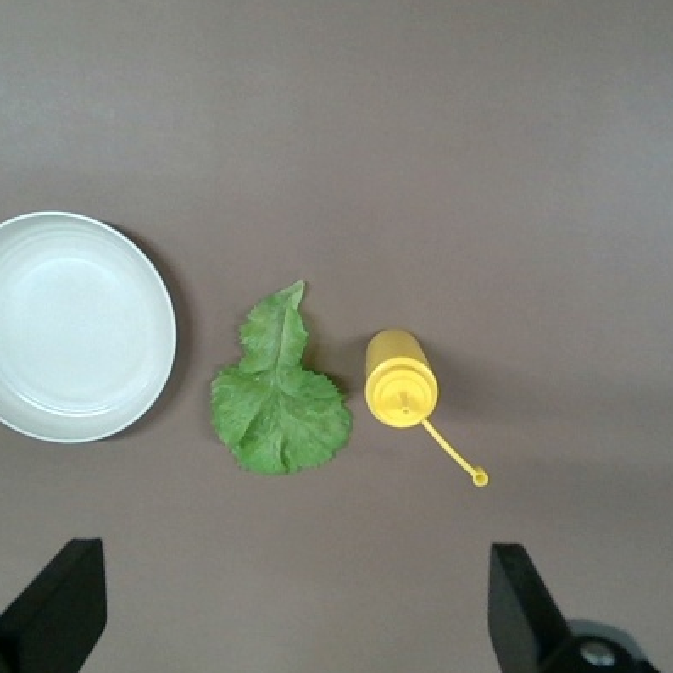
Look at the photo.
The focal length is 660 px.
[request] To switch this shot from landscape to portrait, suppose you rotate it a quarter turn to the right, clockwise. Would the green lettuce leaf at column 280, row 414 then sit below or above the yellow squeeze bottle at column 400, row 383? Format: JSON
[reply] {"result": "above"}
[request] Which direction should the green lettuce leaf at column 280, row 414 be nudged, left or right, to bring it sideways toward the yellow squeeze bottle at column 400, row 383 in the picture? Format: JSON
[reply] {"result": "right"}
